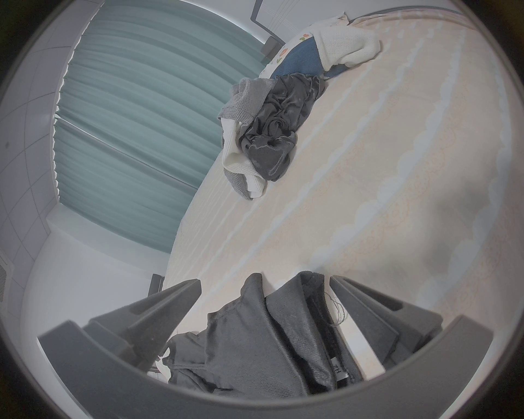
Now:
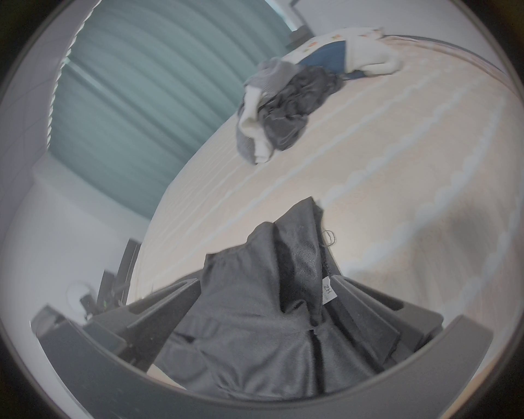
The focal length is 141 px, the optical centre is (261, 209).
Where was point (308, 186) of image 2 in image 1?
[309, 229]
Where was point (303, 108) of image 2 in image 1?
[288, 126]
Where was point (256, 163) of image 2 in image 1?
[251, 198]
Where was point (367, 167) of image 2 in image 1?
[378, 195]
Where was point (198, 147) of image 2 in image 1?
[202, 178]
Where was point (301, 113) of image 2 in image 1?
[287, 131]
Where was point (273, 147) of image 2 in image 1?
[265, 179]
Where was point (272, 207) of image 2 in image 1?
[272, 256]
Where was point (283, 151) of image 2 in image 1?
[275, 182]
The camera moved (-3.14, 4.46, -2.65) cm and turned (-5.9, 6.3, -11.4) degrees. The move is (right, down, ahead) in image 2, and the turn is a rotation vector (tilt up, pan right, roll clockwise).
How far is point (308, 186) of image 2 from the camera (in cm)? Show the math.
In image 1: (309, 229)
Lens distortion: small
With the camera's turn undone = (309, 229) rotated by (5.9, -6.3, 11.4) degrees = (289, 221)
Disparity in y = 221 - 186 = 35 px
Pixels from centre = 221 - 209 = 12 px
Depth = (focal length * move down - pixels from centre * move ahead) / disparity = (141 * 4.46 - 12 * (-2.65)) / 35 = (628.86 - (-31.8)) / 35 = 660.66 / 35 = 18.9 cm
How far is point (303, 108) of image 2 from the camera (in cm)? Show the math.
In image 1: (288, 126)
Lens distortion: too large to triangulate
Estimated depth: about 26.4 cm
